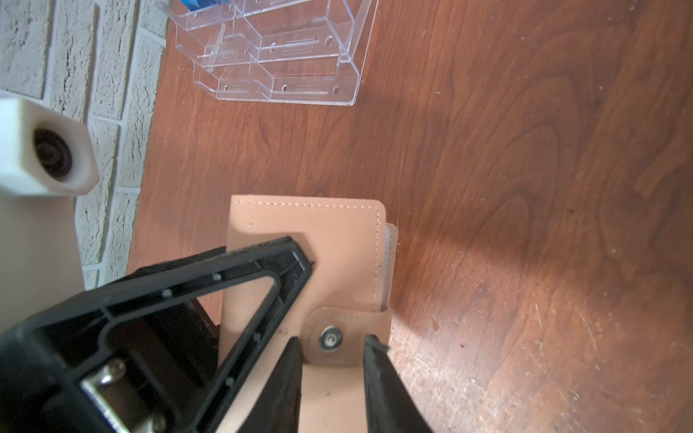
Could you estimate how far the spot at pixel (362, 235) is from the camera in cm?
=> Depth: 10.4 cm.
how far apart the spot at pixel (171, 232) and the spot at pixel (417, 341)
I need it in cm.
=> 34.6 cm
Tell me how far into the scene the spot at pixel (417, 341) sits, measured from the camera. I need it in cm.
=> Approximately 16.4 cm.
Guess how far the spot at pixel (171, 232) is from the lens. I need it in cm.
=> Roughly 34.7 cm.
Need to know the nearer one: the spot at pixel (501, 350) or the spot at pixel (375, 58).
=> The spot at pixel (501, 350), I think.
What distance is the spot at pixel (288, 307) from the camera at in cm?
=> Roughly 10.3 cm.
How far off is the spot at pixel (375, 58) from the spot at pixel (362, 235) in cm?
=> approx 14.5 cm
